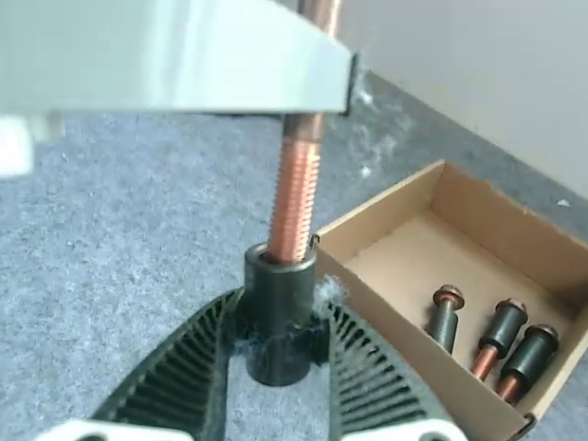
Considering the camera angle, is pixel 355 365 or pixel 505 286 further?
pixel 505 286

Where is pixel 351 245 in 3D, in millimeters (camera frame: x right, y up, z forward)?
(42, -18, 309)

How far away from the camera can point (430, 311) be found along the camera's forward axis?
0.295 meters

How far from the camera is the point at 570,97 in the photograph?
0.404m

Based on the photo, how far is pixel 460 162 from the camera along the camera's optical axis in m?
0.445

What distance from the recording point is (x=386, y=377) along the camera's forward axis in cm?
9.0

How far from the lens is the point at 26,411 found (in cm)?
22.1

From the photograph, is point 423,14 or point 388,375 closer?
point 388,375

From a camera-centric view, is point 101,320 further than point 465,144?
No

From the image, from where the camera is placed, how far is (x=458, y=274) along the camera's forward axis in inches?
12.72

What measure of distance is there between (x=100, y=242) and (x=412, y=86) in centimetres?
41.3

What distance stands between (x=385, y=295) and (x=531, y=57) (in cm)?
29.9

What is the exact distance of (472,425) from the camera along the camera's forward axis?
0.731ft

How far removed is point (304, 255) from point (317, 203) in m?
0.266

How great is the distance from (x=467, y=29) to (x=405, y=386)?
0.474 meters

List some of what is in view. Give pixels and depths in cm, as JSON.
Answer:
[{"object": "black sleeve", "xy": [279, 315], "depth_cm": 10.4}]

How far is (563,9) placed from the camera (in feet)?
1.255

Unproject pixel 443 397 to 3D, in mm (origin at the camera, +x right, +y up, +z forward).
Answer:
(81, -96, 232)
